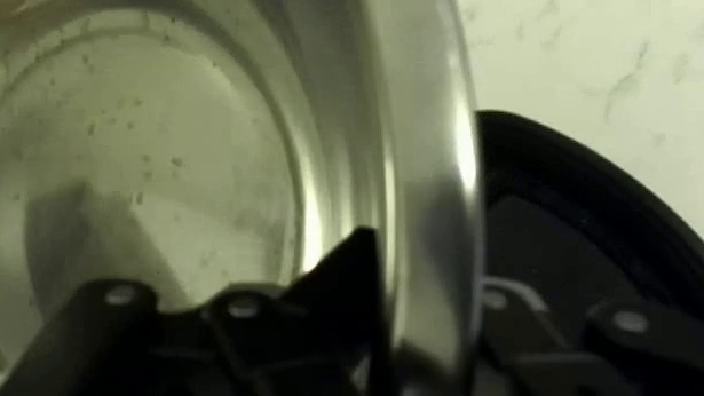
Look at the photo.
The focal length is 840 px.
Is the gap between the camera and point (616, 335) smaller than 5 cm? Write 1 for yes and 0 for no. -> 0
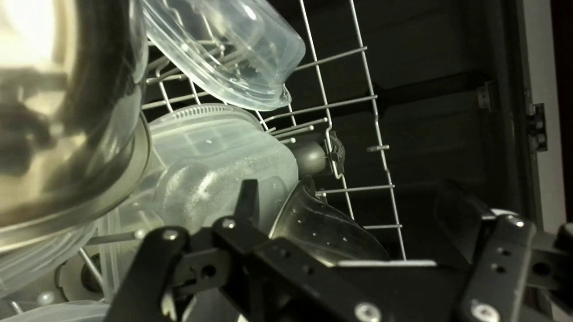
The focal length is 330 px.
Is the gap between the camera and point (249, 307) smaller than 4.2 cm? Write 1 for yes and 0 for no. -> 0
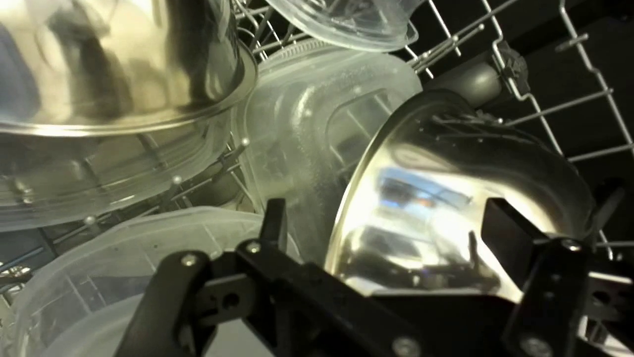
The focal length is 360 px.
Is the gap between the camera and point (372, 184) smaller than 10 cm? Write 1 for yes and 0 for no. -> 0
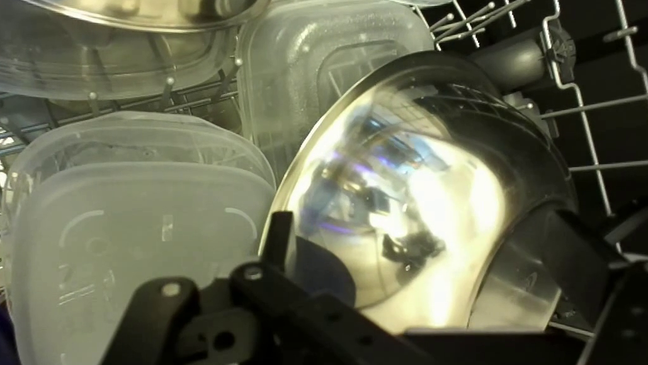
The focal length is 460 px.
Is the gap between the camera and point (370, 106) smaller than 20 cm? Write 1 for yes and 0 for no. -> 0
